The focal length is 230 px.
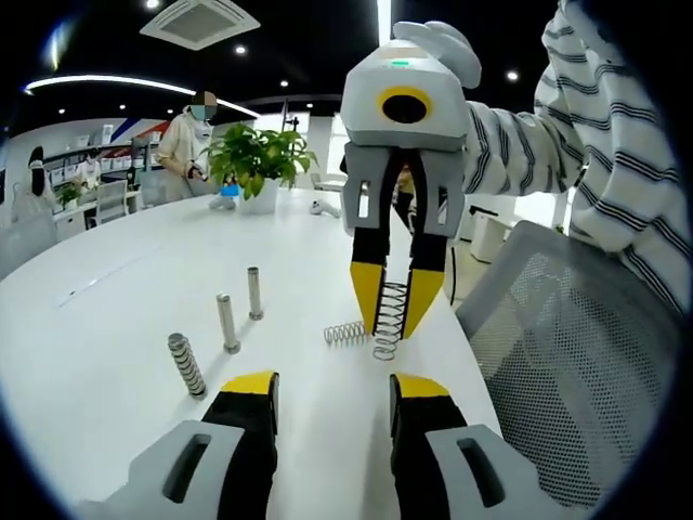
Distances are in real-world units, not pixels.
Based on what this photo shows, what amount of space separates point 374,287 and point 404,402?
7.4cm

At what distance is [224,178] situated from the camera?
70.7 cm

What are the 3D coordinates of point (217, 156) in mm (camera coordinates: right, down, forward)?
(-425, -387, 632)

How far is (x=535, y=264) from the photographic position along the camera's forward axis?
0.210 metres

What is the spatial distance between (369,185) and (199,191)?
1532 millimetres

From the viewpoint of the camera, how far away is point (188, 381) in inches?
4.75

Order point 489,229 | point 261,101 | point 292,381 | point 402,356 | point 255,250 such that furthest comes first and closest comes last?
point 261,101, point 489,229, point 255,250, point 402,356, point 292,381

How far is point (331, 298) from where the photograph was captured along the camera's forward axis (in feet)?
0.978

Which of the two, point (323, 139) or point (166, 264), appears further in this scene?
point (323, 139)

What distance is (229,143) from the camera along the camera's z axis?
0.601 meters

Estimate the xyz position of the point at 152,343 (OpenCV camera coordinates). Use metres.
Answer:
(-0.191, 0.076, 0.163)

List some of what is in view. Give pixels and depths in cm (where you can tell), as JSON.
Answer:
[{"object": "potted plant", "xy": [258, 161], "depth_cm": 64.3}, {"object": "loose spring", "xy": [347, 333], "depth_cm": 23.3}, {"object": "mesh chair", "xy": [564, 358]}, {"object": "person", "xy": [195, 130], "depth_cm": 108.0}]

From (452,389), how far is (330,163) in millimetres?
5323

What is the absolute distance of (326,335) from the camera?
22.8 cm

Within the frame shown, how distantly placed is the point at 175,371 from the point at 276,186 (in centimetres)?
72.6

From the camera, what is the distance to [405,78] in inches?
2.94

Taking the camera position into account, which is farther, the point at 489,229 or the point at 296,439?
the point at 489,229

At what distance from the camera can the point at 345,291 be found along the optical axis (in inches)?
12.55
